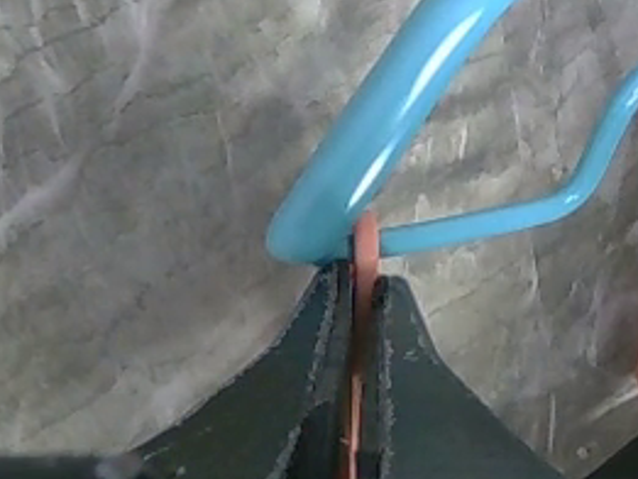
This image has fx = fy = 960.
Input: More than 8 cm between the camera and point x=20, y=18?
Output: yes
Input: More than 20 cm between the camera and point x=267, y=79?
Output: no
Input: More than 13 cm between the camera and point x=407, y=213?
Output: yes
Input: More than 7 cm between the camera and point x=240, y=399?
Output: yes
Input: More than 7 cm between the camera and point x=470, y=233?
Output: yes
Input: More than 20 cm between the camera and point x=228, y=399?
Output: no
